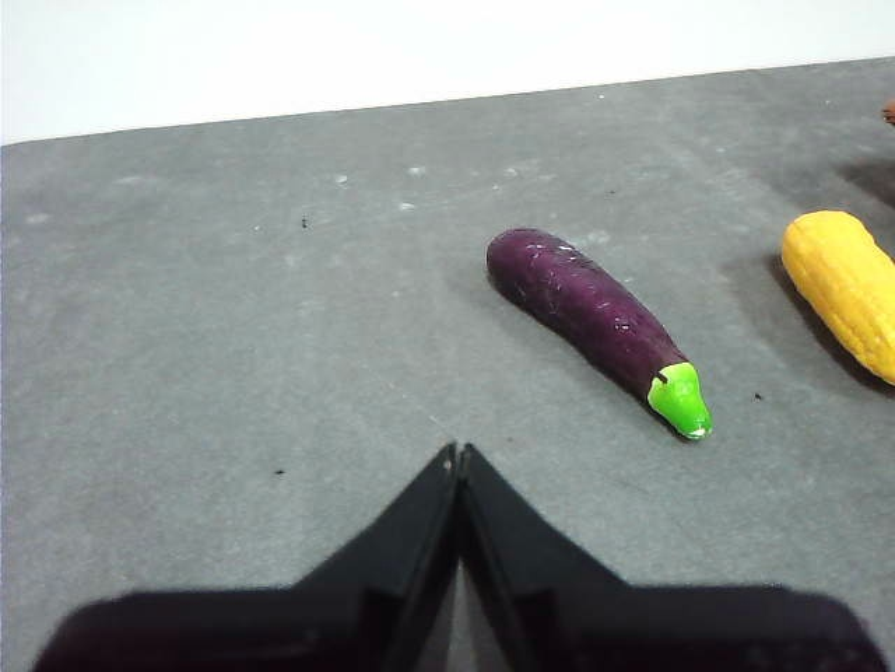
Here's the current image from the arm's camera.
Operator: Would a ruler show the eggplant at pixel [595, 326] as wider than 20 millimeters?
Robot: yes
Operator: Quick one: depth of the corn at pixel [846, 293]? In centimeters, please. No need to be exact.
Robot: Maybe 31 centimeters.
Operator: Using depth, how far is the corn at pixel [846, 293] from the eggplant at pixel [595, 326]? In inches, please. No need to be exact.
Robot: About 5 inches.
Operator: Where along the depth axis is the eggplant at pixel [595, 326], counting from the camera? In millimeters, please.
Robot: Maybe 307 millimeters.
